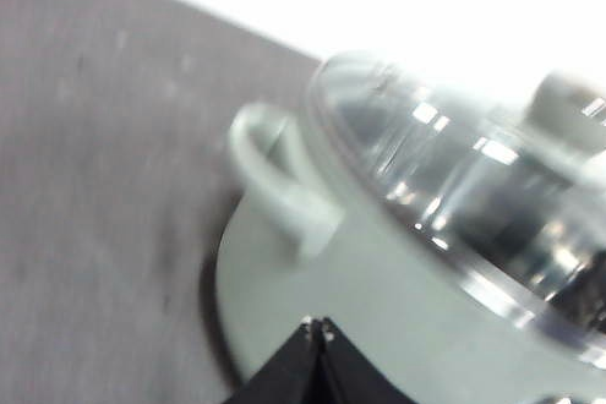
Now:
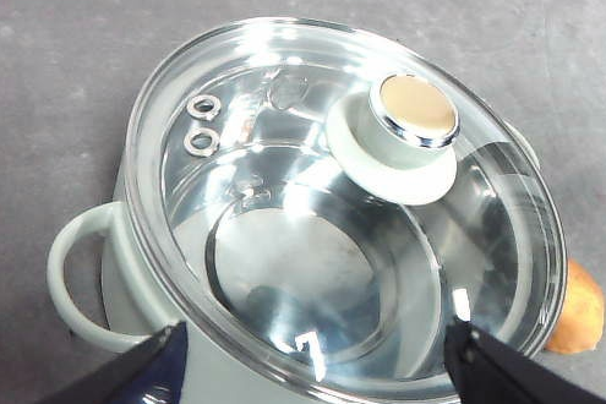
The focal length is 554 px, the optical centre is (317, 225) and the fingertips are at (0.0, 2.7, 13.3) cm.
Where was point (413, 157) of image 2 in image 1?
[587, 133]
